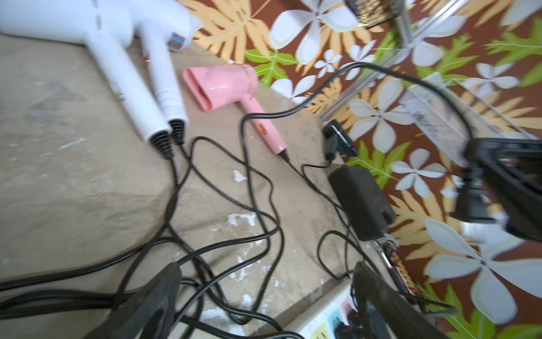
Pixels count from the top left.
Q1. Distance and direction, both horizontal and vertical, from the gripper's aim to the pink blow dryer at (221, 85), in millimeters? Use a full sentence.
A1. You point straight at the pink blow dryer at (221, 85) after moving 81 mm left and 58 mm up.

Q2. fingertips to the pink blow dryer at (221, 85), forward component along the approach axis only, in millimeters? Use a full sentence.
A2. Ignoring sideways offset, the pink blow dryer at (221, 85) is ahead of the fingertips along the gripper's pointing direction by 281 mm.

